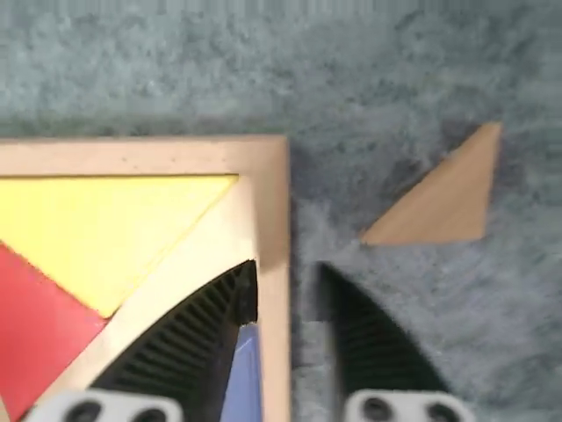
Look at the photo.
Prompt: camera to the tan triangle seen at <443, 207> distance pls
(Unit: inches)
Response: 4.5

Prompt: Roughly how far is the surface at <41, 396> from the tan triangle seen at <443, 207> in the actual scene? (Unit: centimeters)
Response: 16.6

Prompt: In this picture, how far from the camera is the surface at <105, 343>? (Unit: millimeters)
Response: 148

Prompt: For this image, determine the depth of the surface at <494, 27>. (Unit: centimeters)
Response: 10.7

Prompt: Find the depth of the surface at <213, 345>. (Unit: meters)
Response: 0.093

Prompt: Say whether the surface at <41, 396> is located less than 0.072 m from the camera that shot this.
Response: No.

